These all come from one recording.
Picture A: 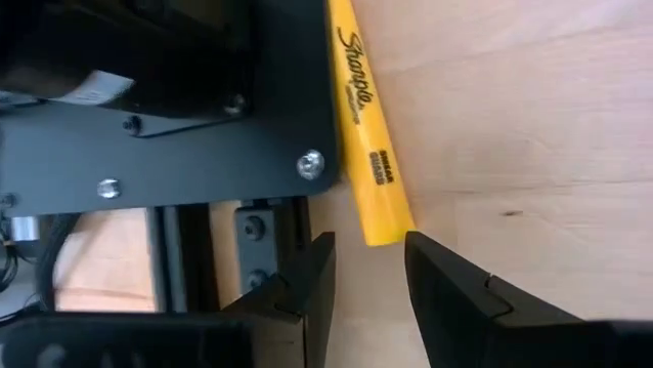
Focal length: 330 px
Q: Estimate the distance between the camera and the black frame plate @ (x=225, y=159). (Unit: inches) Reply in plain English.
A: I'd say 5.1 inches.
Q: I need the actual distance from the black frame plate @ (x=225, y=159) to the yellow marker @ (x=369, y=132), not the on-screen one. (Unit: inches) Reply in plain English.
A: 2.2 inches or so.
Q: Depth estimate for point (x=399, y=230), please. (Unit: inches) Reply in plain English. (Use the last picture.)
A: 4.7 inches or so.
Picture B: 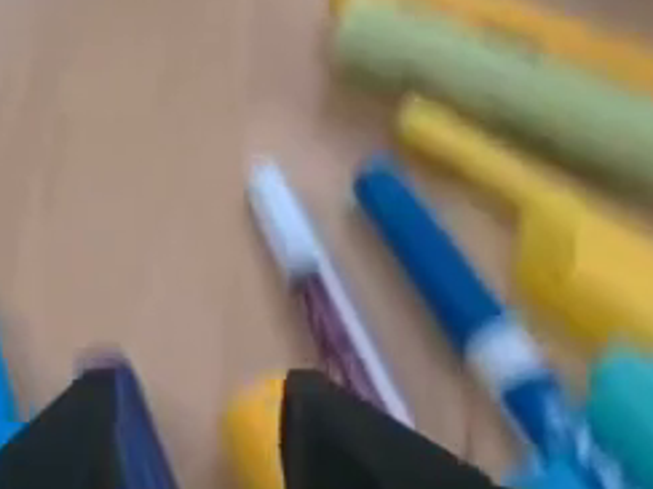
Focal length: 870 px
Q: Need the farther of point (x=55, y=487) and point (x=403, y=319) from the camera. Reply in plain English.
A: Point (x=403, y=319) lies farther out.
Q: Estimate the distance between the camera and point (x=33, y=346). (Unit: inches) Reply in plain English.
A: The camera is 6.6 inches from point (x=33, y=346).
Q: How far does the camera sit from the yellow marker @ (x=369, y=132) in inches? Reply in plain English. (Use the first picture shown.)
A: That's 4.8 inches.
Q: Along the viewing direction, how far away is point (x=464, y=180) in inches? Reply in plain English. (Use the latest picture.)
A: Point (x=464, y=180) sits about 8.5 inches away.
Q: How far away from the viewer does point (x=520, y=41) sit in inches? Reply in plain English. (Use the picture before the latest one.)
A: 4.7 inches, roughly.
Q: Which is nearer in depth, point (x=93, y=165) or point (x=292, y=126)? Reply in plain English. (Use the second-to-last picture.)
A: Point (x=292, y=126) is closer.
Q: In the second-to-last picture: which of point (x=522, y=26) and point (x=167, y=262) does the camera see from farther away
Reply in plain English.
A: The more distant is point (x=167, y=262).
